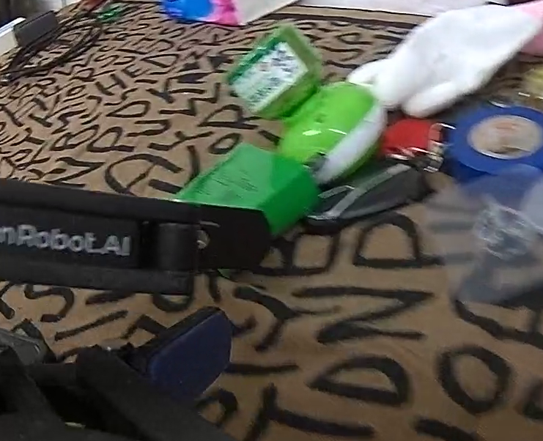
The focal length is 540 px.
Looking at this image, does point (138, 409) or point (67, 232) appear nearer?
point (138, 409)

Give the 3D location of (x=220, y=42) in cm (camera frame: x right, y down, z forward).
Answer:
(-5.4, -17.0, 51.6)

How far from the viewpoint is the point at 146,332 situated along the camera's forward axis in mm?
244

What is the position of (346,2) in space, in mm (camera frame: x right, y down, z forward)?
(75, -235, 556)

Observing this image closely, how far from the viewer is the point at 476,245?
0.221 m

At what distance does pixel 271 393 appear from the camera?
201 millimetres

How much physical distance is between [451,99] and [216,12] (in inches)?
13.35

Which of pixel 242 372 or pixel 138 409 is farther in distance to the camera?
pixel 242 372

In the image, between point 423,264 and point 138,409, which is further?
point 423,264

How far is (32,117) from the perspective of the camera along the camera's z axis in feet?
1.661

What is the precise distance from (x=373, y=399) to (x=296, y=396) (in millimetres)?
29

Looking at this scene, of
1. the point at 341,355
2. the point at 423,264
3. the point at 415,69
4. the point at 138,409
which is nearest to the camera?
the point at 138,409

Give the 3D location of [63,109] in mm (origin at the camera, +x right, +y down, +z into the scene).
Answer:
(-203, -99, 492)

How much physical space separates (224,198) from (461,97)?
0.154 meters

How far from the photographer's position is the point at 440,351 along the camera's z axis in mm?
191

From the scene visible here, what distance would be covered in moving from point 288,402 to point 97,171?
0.239 metres

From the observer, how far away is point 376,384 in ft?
0.622

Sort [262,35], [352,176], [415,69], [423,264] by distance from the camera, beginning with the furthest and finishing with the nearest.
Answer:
1. [262,35]
2. [415,69]
3. [352,176]
4. [423,264]

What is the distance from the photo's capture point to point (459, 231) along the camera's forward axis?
230 mm

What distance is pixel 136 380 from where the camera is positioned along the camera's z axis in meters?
0.085

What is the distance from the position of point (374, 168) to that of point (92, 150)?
22.9cm

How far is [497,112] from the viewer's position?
0.266 m

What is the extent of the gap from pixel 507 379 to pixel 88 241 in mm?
144
